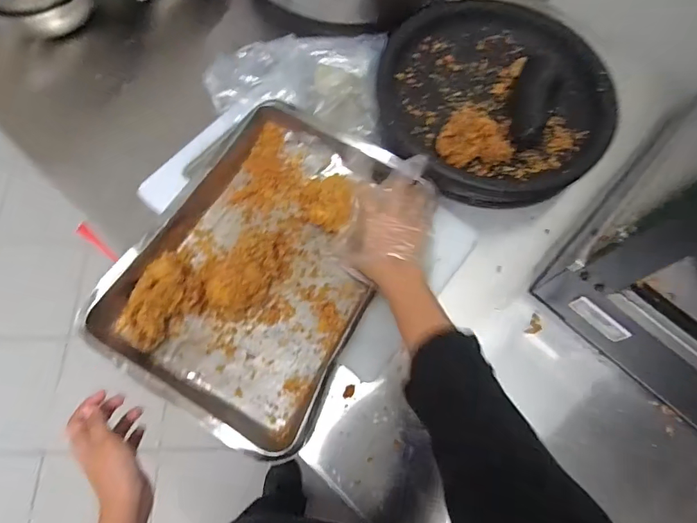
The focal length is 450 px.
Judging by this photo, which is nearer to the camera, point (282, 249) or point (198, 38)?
point (282, 249)

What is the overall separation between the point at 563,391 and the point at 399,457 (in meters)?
0.304

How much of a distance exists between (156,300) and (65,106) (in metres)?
0.567

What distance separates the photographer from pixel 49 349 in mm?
1391

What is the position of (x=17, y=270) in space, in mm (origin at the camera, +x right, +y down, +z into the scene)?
(-995, 26, 1339)

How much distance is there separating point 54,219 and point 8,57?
0.776 metres

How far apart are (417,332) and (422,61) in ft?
1.436

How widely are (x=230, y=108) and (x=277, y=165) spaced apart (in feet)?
0.406

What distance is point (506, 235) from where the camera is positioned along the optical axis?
0.838 metres

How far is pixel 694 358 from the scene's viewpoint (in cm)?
44.1

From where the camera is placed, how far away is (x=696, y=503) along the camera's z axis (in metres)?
0.518

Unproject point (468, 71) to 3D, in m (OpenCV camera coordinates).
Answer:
(0.182, -0.289, 0.672)

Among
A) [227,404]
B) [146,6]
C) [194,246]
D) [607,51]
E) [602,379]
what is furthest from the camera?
[146,6]

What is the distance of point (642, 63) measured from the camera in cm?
69.4

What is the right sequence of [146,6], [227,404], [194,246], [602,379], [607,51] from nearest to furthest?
[227,404] < [194,246] < [602,379] < [607,51] < [146,6]

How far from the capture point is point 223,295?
50.5 cm

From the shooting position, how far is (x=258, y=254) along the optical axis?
52.7 cm

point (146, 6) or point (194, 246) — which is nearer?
point (194, 246)

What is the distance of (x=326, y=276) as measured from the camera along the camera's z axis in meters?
0.569

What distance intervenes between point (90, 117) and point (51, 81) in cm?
9.1

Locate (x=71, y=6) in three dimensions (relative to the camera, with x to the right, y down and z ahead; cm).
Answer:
(-40.6, -37.4, 63.7)

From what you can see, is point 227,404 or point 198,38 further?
point 198,38

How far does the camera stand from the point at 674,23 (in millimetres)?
649
